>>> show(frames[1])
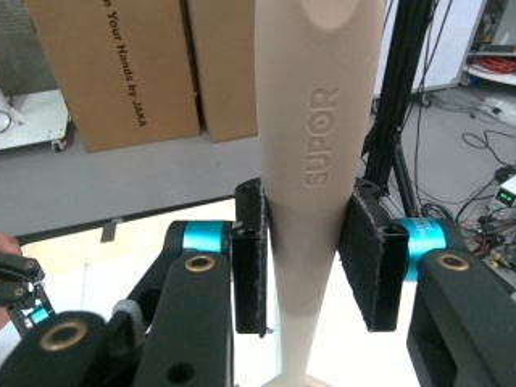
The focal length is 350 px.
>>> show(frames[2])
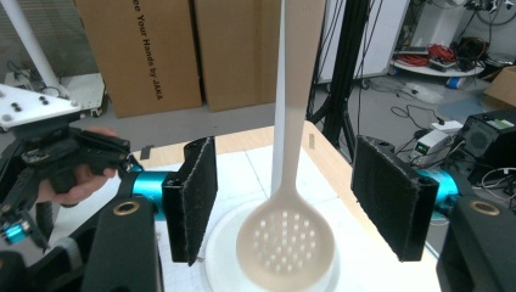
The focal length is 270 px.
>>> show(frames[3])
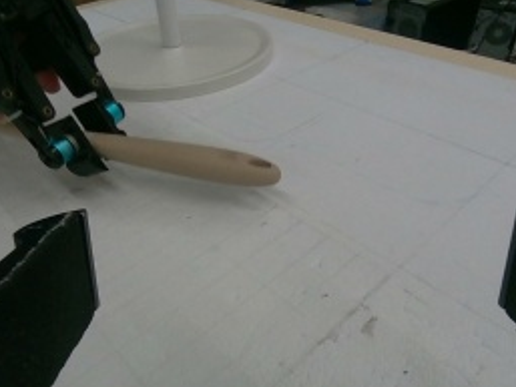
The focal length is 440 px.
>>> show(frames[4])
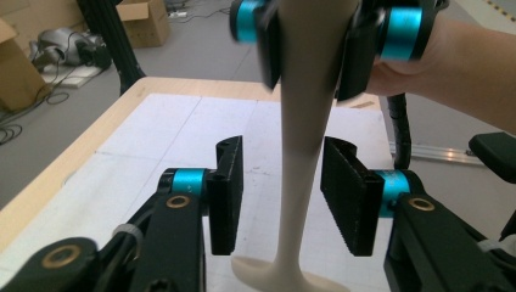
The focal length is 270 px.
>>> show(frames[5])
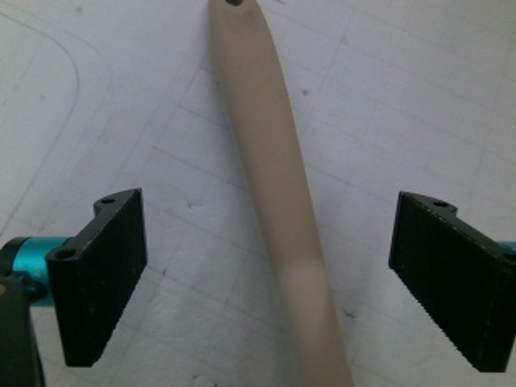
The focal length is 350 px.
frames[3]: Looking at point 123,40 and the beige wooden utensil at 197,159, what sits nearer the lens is the beige wooden utensil at 197,159.
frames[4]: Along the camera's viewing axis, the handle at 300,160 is 0.1 meters out.
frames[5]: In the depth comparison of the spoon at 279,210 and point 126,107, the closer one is the spoon at 279,210.
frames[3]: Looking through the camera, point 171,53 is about 0.4 meters away.
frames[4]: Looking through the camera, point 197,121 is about 0.5 meters away.
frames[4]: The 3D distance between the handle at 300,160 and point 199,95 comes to 0.5 meters.
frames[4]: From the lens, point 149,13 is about 2.2 meters away.
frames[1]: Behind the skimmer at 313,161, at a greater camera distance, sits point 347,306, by 0.4 meters.
